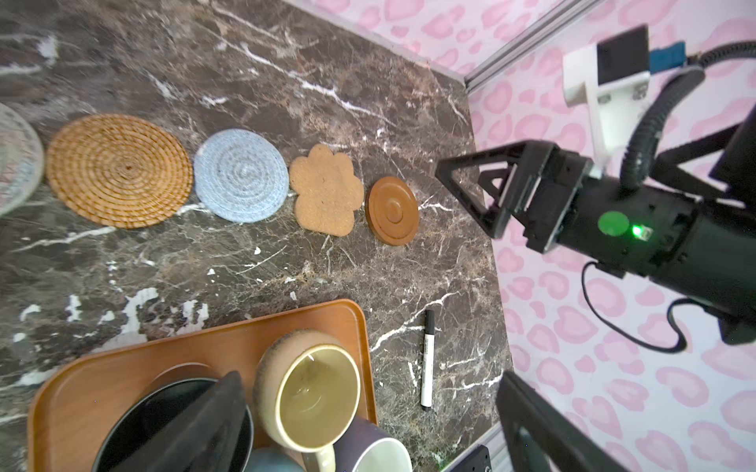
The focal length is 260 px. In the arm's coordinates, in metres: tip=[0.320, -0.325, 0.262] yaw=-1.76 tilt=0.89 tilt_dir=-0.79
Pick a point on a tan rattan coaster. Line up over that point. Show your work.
Tan rattan coaster: pixel (119, 166)
Where the gripper would land: (234, 331)
Offset right in the image ≈ -0.117 m
Offset up in the image ≈ 0.150 m
Image right, in the arm's axes = (cos(yaw), sin(yaw)) = (cos(-1.76), sin(-1.76)) = (-0.188, -0.982)
Image up, in the arm's axes = (-sin(yaw), cos(yaw)) = (0.982, -0.188)
Move = offset right × image right + offset up × image up = -0.117 × (-0.188, -0.982) + 0.150 × (0.982, -0.188) = (0.169, 0.087) m
Target = tip + move = (0.320, -0.325) + (0.169, 0.087) = (0.489, -0.238) m
Length of the move = √(0.169² + 0.087²) = 0.190 m
Lined up before moving (within 0.02 m)? 0.190 ≥ 0.02, so no
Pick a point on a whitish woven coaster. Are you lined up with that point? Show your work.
Whitish woven coaster: pixel (240, 166)
Where the gripper would land: (234, 331)
Offset right in the image ≈ -0.013 m (measured parallel to the ground, though from here the point appears right of the landing spot)
Offset up in the image ≈ 0.178 m
Image right, in the arm's axes = (cos(yaw), sin(yaw)) = (cos(-1.76), sin(-1.76)) = (-0.188, -0.982)
Image up, in the arm's axes = (-sin(yaw), cos(yaw)) = (0.982, -0.188)
Move = offset right × image right + offset up × image up = -0.013 × (-0.188, -0.982) + 0.178 × (0.982, -0.188) = (0.177, -0.021) m
Target = tip + move = (0.320, -0.325) + (0.177, -0.021) = (0.497, -0.346) m
Length of the move = √(0.177² + (-0.021)²) = 0.178 m
Lined up (within 0.02 m)? 0.178 ≥ 0.02, so no
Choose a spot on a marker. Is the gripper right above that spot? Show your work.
Marker: pixel (426, 394)
Where the gripper would land: (234, 331)
Offset right in the image ≈ 0.284 m
Offset up in the image ≈ -0.105 m
Image right, in the arm's axes = (cos(yaw), sin(yaw)) = (cos(-1.76), sin(-1.76)) = (-0.188, -0.982)
Image up, in the arm's axes = (-sin(yaw), cos(yaw)) = (0.982, -0.188)
Move = offset right × image right + offset up × image up = 0.284 × (-0.188, -0.982) + (-0.105) × (0.982, -0.188) = (-0.157, -0.259) m
Target = tip + move = (0.320, -0.325) + (-0.157, -0.259) = (0.163, -0.584) m
Length of the move = √((-0.157)² + (-0.259)²) = 0.303 m
Lined up (within 0.02 m)? 0.303 ≥ 0.02, so no
